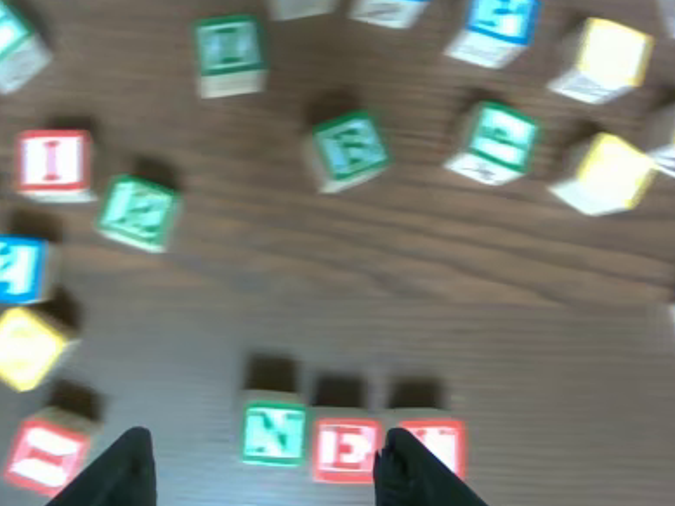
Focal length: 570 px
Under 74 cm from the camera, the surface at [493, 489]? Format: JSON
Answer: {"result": true}
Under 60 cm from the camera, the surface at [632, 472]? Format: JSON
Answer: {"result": true}
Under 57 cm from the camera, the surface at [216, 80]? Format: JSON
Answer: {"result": true}
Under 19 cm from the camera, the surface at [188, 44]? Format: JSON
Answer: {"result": false}
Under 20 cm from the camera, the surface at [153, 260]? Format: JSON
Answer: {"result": false}
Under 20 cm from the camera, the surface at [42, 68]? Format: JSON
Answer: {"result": false}
